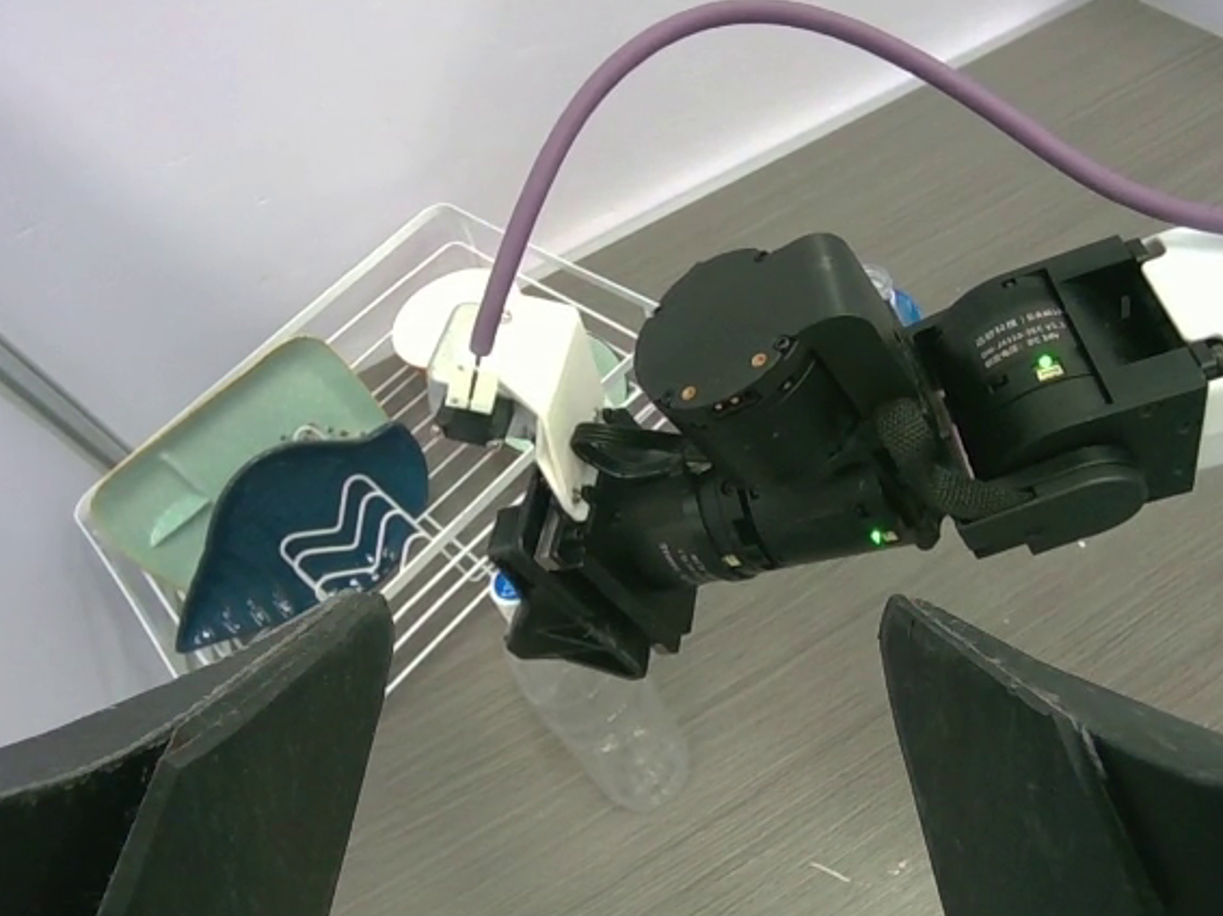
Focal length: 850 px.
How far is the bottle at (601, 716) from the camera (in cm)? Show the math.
Physical span ≈ 6.8 cm
Opposite edges: (566, 746), (648, 678)
Span in the image = √((648 − 566)² + (746 − 678)²) = 107 px
Distance = focal length × physical span ÷ span in the image = 850 × 6.8 ÷ 107 = 54.0 cm
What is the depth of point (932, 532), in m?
0.292
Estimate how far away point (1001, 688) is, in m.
0.101
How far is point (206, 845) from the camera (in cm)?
8.9
